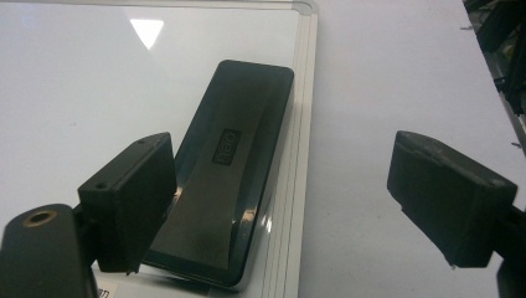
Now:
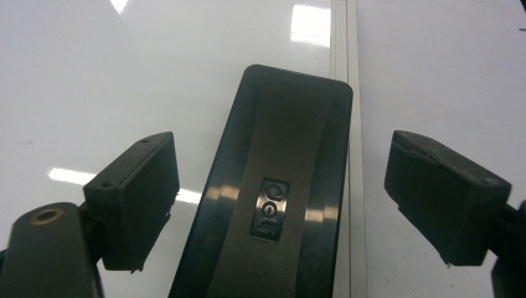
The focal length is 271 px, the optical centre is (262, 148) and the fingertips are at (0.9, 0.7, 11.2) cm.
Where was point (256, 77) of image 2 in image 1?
[225, 69]
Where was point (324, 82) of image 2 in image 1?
[273, 68]
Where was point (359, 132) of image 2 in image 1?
[309, 111]
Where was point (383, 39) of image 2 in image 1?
[342, 41]
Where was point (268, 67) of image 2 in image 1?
[235, 61]
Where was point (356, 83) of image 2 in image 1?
[311, 73]
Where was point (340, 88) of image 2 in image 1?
[284, 71]
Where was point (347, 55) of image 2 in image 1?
[307, 53]
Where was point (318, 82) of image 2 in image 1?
[268, 69]
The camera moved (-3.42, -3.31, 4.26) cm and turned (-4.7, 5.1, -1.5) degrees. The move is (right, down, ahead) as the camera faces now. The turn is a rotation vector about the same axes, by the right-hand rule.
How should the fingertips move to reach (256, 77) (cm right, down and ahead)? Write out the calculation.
Match in image 1: (225, 69)
Lens distortion: small
Corrected for the turn = (225, 69) rotated by (4.7, -5.1, 1.5) degrees = (201, 41)
Disparity in x = 201 - 256 = -55 px
Pixels from centre = 201 - 262 = -61 px
Depth = (focal length · move right - pixels from centre · move ahead) / disparity = (271 · (-3.42) - (-61) · 4.26) / (-55) = (-926.82 - (-259.86)) / (-55) = -666.96 / (-55) = 12.1 cm
Right of the camera = (x - centre x) · depth / focal length = (256 - 262) · 12.1 / 271 = -0.3 cm
Down from the camera = (y - centre y) · depth / focal length = (77 - 148) · 12.1 / 271 = -3.2 cm
Offset = (right, down, depth) - fingertips = (-0.3, -3.2, 12.1) - (0.9, 0.7, 11.2) = (-1.2, -3.9, 0.9) cm
Would the fingertips close on that exact spot? no
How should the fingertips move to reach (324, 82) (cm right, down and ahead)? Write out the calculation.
Match in image 1: (273, 68)
Lens distortion: small
Corrected for the turn = (273, 68) rotated by (4.7, -5.1, 1.5) degrees = (251, 43)
Disparity in x = 251 - 324 = -73 px
Pixels from centre = 251 - 262 = -11 px
Depth = (focal length · move right - pixels from centre · move ahead) / disparity = (271 · (-3.42) - (-11) · 4.26) / (-73) = (-926.82 - (-46.86)) / (-73) = -879.96 / (-73) = 12.1 cm
Right of the camera = (x - centre x) · depth / focal length = (324 - 262) · 12.1 / 271 = 2.8 cm
Down from the camera = (y - centre y) · depth / focal length = (82 - 148) · 12.1 / 271 = -2.9 cm
Offset = (right, down, depth) - fingertips = (2.8, -2.9, 12.1) - (0.9, 0.7, 11.2) = (1.9, -3.6, 0.9) cm
Would the fingertips close on that exact spot? no
